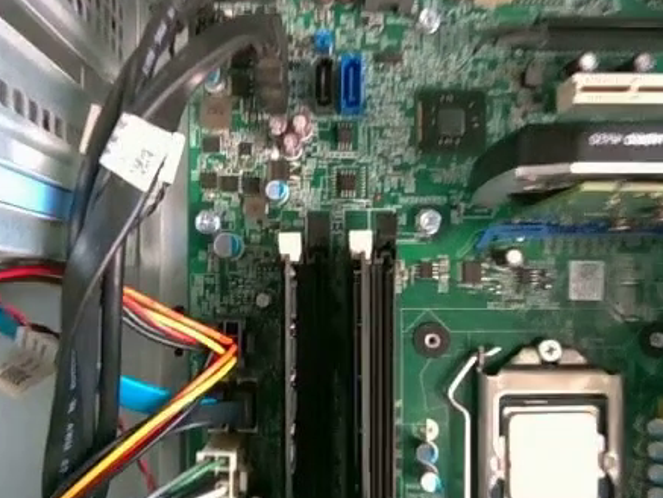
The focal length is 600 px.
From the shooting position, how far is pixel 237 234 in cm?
19.1

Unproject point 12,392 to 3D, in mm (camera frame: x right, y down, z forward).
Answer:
(-79, 36, 145)

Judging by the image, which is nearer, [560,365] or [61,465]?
[61,465]

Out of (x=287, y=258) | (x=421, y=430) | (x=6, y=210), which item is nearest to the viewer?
(x=6, y=210)

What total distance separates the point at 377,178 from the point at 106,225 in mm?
94

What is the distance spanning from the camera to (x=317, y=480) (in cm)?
18.0

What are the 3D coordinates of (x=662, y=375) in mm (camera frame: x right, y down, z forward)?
(110, 42, 199)

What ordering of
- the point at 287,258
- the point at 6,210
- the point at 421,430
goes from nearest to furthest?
the point at 6,210, the point at 287,258, the point at 421,430

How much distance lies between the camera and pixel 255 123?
19.3 centimetres

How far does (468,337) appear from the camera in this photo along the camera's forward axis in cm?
19.5

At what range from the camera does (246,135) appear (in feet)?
0.64

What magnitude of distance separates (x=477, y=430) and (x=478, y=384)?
0.01 meters

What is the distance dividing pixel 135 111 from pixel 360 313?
0.08 metres

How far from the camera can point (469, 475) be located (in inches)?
7.52

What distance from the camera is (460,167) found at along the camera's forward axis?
0.20 m

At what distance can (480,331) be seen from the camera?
0.20 m

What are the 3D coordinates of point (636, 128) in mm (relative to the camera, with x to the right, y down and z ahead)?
(65, -26, 131)

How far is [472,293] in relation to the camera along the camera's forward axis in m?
0.20

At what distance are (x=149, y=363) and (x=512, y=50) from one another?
15.3cm

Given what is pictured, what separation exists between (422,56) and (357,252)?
0.229 feet

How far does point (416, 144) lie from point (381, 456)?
97mm

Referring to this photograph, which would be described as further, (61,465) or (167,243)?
(167,243)

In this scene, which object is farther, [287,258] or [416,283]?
[416,283]
